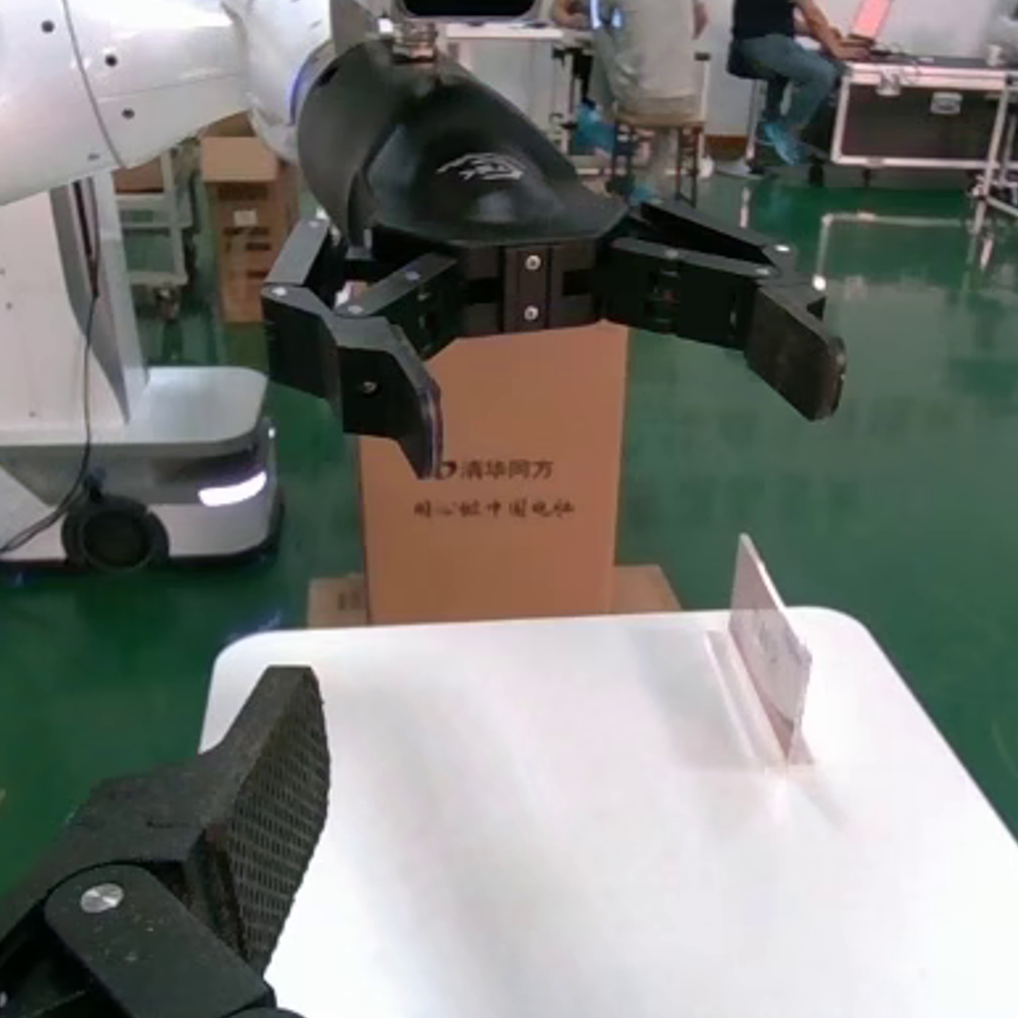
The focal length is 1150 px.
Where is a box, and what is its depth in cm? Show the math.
Position in the image: (489, 539)
Endpoints: (361, 481), (619, 468)
Size in pixels = √((619 − 361)² + (481 − 468)²) = 258 px
Physical size ≈ 34.5 cm
Depth = focal length × physical size ÷ size in pixels = 1150 × 34.5 ÷ 258 = 153.8 cm
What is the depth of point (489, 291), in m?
0.33
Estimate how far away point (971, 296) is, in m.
3.85
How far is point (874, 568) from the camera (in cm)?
244.5
